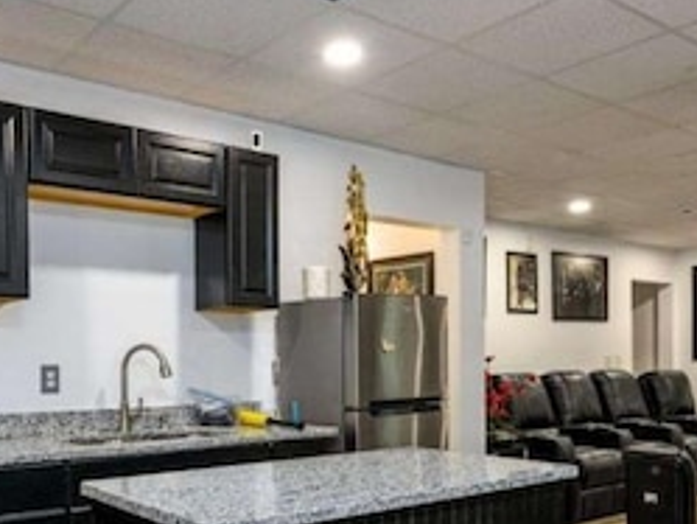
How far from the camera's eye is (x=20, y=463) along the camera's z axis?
263cm

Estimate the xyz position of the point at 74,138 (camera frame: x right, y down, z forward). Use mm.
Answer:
(-1180, -511, 3341)

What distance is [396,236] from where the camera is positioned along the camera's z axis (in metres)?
6.93

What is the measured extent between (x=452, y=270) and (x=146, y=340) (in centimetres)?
239

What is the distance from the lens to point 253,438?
3.38 m

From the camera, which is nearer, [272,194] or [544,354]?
[272,194]

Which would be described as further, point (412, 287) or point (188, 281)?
point (412, 287)

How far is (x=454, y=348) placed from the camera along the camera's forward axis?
5.34 meters

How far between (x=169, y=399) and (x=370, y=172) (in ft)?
6.46

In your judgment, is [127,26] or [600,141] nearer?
[127,26]

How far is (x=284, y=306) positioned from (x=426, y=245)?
2.50 metres

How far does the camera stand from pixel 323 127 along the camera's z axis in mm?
4575

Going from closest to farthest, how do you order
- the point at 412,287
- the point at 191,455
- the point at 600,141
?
the point at 191,455, the point at 600,141, the point at 412,287

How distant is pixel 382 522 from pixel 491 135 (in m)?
3.32

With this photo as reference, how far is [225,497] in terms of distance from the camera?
1.79 meters

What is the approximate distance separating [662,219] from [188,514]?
6951mm

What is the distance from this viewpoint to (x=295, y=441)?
355 centimetres

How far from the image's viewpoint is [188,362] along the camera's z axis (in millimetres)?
3953

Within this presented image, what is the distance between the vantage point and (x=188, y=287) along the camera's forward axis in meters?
4.02

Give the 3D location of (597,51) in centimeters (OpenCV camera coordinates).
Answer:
(106, -87, 358)

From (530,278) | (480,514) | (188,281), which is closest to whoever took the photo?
(480,514)

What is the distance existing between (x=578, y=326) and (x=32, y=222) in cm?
622

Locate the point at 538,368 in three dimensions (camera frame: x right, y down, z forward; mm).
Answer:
(1882, 1099, 7817)
